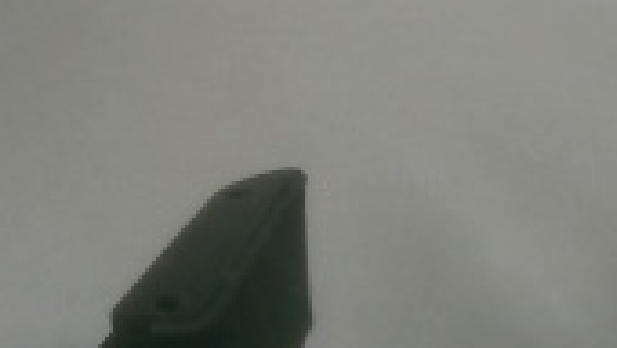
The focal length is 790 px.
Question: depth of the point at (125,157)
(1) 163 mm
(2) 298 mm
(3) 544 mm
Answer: 1

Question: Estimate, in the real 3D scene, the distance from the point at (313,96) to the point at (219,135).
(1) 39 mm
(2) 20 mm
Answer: 2

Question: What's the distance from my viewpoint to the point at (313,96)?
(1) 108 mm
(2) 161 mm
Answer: 2

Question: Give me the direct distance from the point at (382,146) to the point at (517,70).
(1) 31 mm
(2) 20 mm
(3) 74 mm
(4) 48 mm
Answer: 1

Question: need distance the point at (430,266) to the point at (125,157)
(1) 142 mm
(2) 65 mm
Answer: 2

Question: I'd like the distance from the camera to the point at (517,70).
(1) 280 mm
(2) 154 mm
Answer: 2

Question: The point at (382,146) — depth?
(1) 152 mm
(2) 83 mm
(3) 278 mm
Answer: 1

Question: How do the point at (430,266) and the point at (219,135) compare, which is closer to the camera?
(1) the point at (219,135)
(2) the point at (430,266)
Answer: 2

